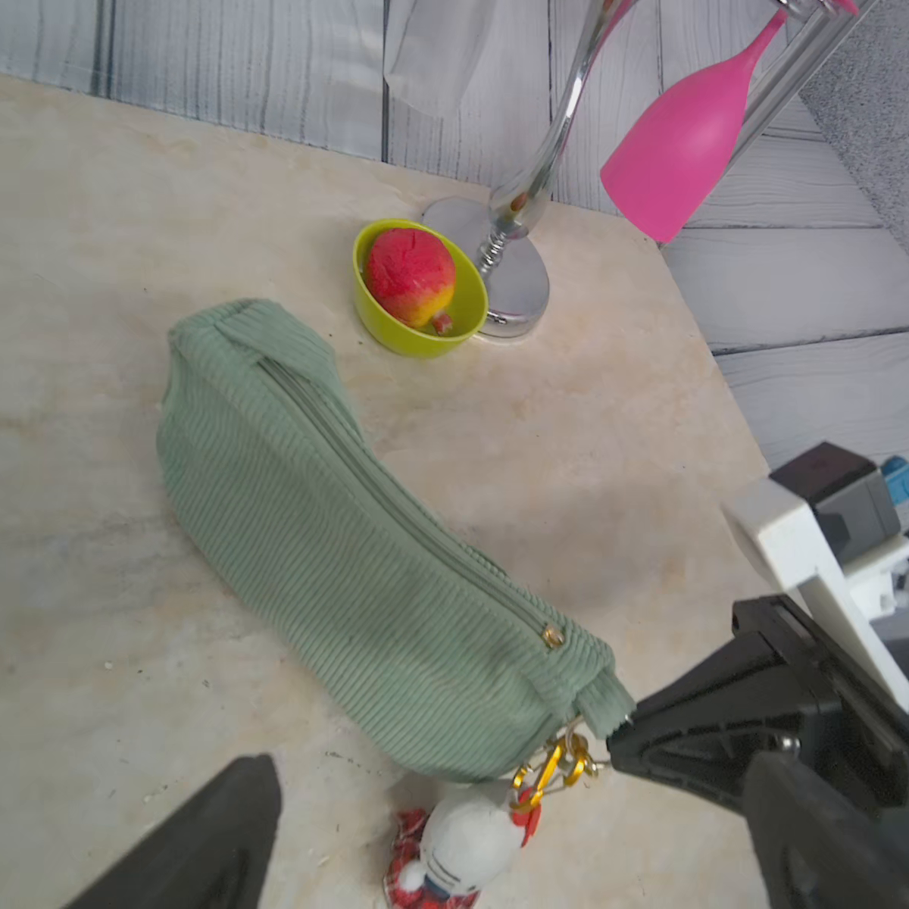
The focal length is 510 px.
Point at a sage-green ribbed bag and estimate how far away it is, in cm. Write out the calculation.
Pixel: (412, 626)
Edges: (171, 351), (538, 745)
Apparent size = sqrt((538 - 171)^2 + (745 - 351)^2) = 538 px
Real size ≈ 25.1 cm
Distance from the camera = focal length * real size / apparent size = 510 * 25.1 / 538 = 23.8 cm
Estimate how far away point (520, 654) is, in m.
0.231
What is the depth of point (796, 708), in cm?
18.6
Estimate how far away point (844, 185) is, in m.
0.583
